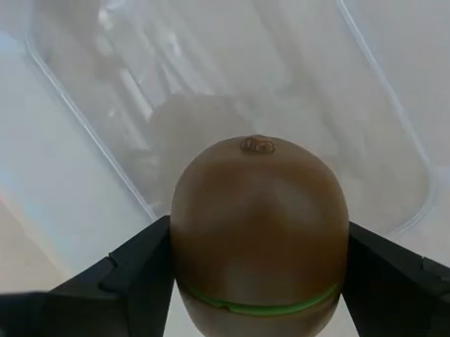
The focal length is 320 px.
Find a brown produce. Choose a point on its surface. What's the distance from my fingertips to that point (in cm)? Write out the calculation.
Where the fingertips would meet: at (260, 235), depth ≈ 11.0 cm
Brown produce: at (258, 235), depth ≈ 7.7 cm
Forward = object depth - fingertip depth = 7.7 - 11.0 = -3.3 cm
Right of the fingertips ≈ -0.4 cm
Down from the fingertips ≈ -0.6 cm
Total distance = sqrt(forward^2 + right^2 + down^2) = sqrt((-3.3)^2 + (-0.4)^2 + (-0.6)^2) = 3.4 cm
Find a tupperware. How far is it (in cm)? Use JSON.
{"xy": [385, 147], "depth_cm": 14.1}
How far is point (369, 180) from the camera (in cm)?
14.3
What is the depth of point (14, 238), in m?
0.146
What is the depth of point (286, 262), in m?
0.077
